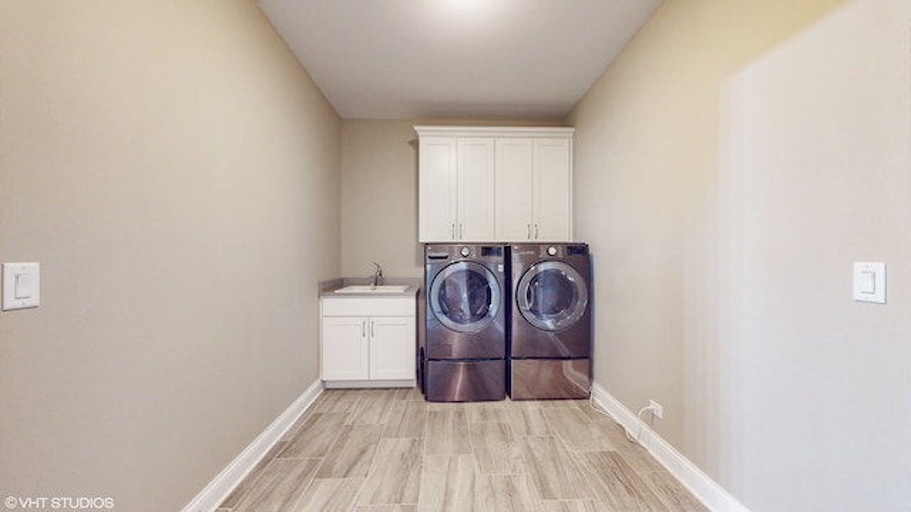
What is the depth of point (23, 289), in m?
0.89
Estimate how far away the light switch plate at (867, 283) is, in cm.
104.6
